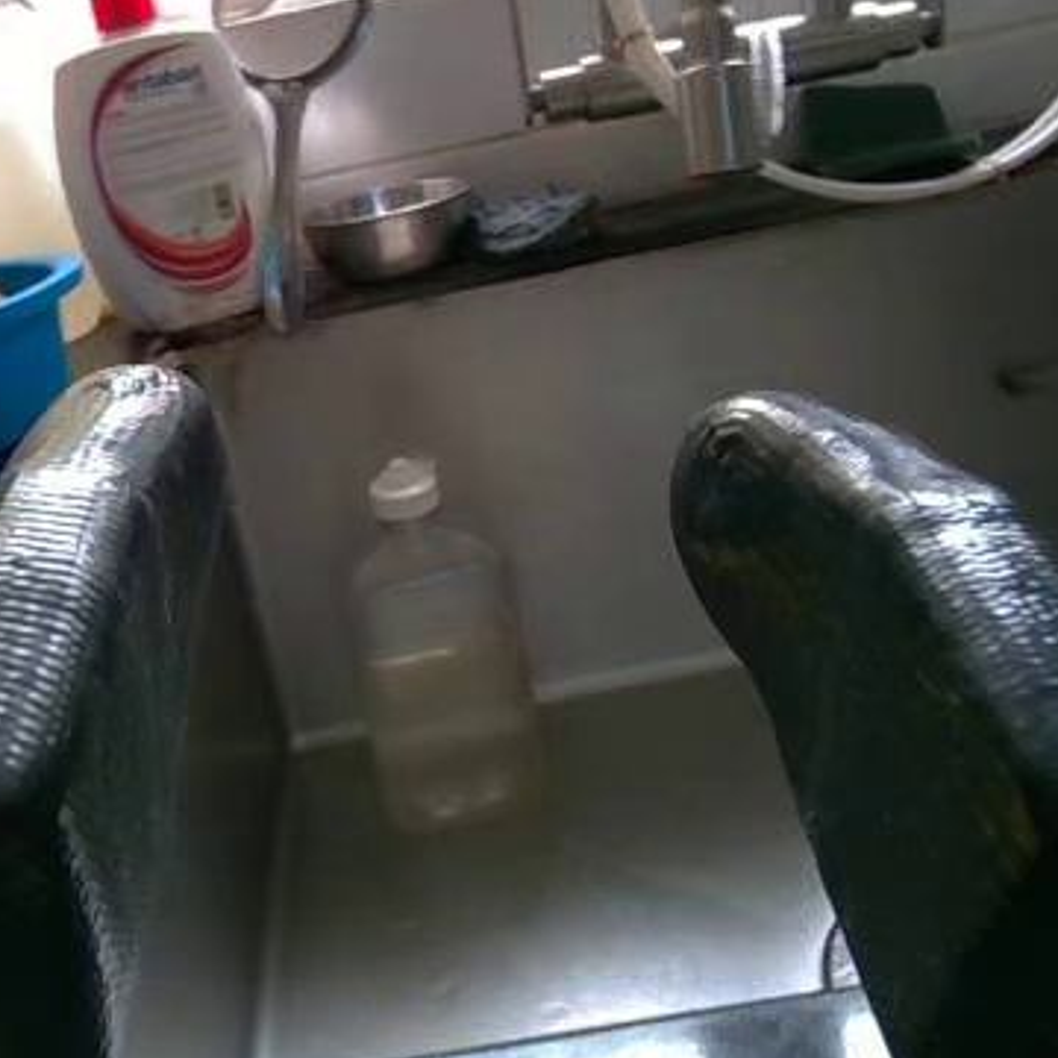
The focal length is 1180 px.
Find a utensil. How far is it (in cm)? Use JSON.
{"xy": [380, 233], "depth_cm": 53.7}
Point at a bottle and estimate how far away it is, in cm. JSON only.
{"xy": [451, 715], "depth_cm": 52.4}
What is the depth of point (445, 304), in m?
0.549
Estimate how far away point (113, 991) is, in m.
0.066
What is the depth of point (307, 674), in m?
0.592
